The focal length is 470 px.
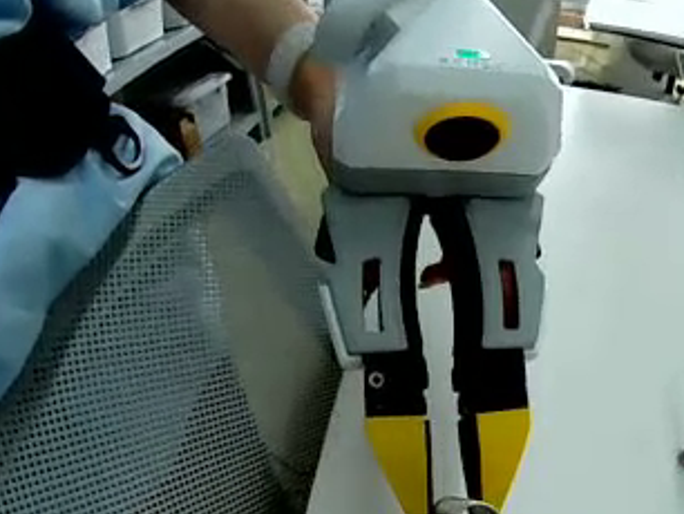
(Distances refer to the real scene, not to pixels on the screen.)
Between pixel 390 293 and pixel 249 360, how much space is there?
0.173 m

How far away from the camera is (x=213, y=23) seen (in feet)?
0.861

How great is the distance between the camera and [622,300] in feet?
1.039

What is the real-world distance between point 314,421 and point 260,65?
23.6 cm

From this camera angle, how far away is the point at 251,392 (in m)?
0.301

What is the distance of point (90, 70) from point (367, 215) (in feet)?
0.563

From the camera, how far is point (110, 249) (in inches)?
9.06

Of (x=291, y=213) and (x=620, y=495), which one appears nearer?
(x=620, y=495)

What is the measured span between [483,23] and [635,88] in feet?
9.367

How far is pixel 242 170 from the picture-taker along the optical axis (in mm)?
293

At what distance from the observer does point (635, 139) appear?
505 mm

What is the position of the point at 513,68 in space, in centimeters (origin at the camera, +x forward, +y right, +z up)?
(11.6, 4.4, 5.3)

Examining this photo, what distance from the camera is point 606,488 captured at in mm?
215

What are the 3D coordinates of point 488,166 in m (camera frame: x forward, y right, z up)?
(0.148, 0.047, 0.030)

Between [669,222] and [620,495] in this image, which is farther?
[669,222]

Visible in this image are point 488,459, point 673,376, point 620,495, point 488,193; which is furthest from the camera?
point 673,376

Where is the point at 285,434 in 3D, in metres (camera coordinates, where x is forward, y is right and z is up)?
(0.308, -0.043, -0.119)

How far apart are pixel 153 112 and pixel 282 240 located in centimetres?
177.4

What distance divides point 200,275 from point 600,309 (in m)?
0.282

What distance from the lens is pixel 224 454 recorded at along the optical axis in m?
0.268

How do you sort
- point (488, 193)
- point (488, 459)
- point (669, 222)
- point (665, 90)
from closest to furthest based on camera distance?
1. point (488, 459)
2. point (488, 193)
3. point (669, 222)
4. point (665, 90)

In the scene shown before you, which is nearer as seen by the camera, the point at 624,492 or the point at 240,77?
the point at 624,492

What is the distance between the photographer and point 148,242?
250mm
